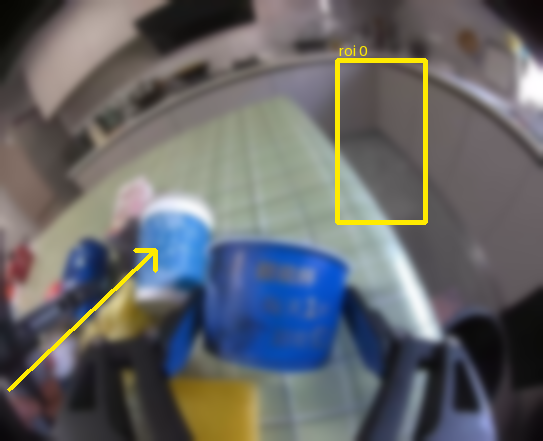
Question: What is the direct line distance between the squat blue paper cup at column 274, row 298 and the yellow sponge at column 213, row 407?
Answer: 83 mm

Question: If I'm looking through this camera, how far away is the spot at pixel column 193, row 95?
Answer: 1125 mm

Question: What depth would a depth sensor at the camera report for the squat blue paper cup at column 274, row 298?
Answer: 79 mm

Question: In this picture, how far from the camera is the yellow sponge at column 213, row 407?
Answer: 86 mm

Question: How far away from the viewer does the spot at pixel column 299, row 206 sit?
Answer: 191 mm

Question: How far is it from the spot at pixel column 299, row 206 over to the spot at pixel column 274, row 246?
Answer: 114 mm

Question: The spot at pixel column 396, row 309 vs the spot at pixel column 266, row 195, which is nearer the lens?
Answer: the spot at pixel column 396, row 309

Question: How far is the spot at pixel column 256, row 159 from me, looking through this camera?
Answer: 254 mm

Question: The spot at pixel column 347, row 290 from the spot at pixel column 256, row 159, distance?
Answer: 204 mm

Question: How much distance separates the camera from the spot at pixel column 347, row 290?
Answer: 103 mm

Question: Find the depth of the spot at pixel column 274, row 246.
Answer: 83 mm

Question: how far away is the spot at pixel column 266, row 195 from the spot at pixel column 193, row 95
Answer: 1393 mm

